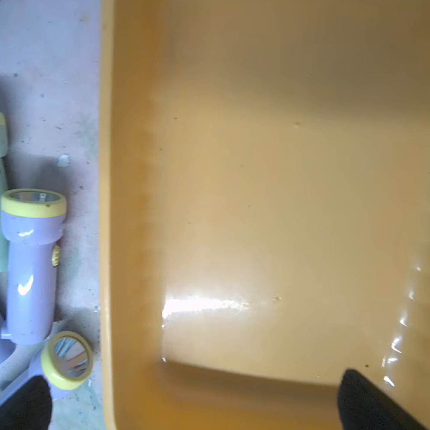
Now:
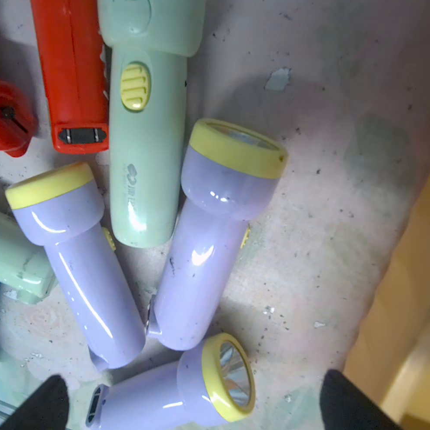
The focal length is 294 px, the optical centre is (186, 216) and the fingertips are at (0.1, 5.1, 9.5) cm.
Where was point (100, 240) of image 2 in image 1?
out of view
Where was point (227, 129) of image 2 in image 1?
[30, 193]
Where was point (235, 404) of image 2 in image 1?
[67, 376]
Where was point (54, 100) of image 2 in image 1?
out of view
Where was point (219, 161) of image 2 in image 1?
[16, 214]
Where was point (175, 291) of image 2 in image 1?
[15, 301]
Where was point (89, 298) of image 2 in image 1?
out of view
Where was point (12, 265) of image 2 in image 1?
out of view
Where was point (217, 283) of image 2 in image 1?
[42, 290]
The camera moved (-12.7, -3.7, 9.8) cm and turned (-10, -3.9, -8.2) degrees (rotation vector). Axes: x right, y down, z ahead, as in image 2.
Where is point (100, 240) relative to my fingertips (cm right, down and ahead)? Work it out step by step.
In image 1: out of view, so can't triangulate
Estimated depth ≈ 17.6 cm
Right of the camera = (x − centre x) × depth ÷ focal length = (100 − 186) × 17.6 ÷ 294 = -5.1 cm
Down from the camera = (y − centre y) × depth ÷ focal length = (240 − 216) × 17.6 ÷ 294 = 1.4 cm
From the fingertips = (right, down, depth) − fingertips = (-5.1, 1.4, 17.6) − (0.1, 5.1, 9.5) = (-5.2, -3.7, 8.1) cm
Would closing now pinch that exact spot? no
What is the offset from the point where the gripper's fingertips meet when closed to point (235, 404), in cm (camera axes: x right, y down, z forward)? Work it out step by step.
In image 1: (67, 376)
Lens distortion: small
Corrected for the turn = (67, 376) rotated by (10, 3.9, 8.2) degrees = (81, 297)
Shift in x = 81 − 235 = -154 px
Pixels from centre = 81 − 186 = -105 px
Depth = (focal length × move right − pixels from centre × move ahead) ÷ shift = (294 × (-12.7) − (-105) × 9.8) ÷ (-154) = (-3733.8 − (-1029)) ÷ (-154) = -2704.8 ÷ (-154) = 17.6 cm
Right of the camera ≈ 2.9 cm
Down from the camera ≈ 10.5 cm
From the fingertips = (right, down, depth) − fingertips = (2.9, 10.5, 17.6) − (0.1, 5.1, 9.5) = (2.8, 5.4, 8.1) cm
Would closing now pinch that exact spot? no
